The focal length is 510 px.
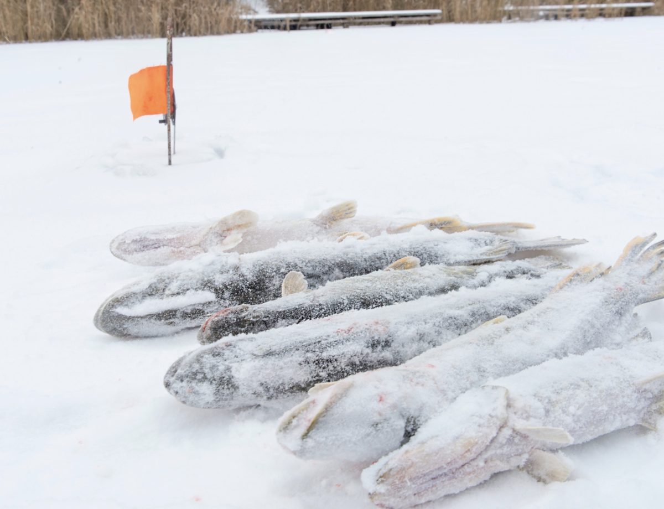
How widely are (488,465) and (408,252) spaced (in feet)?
4.97

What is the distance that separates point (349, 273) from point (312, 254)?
0.73ft

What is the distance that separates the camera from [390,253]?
9.34 feet

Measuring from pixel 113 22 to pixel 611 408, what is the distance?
43.2 feet

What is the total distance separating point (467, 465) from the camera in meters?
1.48

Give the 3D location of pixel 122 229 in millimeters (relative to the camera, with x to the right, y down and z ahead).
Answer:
(-1467, -173, 3590)

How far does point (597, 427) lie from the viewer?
5.46ft

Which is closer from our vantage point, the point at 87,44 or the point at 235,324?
the point at 235,324

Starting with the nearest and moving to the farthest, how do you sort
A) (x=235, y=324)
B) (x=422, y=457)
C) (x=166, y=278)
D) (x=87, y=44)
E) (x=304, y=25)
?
(x=422, y=457), (x=235, y=324), (x=166, y=278), (x=87, y=44), (x=304, y=25)

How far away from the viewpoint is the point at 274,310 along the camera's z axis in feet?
7.02

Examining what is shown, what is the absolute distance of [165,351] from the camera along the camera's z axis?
2.36m

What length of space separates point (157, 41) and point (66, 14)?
2.32 m

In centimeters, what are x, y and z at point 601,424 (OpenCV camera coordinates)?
(88, 55, 167)

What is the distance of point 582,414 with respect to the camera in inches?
64.7

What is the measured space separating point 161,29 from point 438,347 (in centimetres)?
1288

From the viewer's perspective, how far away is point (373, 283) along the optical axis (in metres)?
2.40

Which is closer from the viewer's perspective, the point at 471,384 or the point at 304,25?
the point at 471,384

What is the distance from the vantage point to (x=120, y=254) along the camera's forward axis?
118 inches

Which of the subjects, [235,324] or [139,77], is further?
[139,77]

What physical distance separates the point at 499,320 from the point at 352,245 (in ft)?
3.29

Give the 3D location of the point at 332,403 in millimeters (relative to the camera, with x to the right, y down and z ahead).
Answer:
(2, 429, 1479)

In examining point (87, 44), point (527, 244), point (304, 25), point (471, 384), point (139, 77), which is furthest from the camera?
point (304, 25)

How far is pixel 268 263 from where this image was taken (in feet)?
8.73
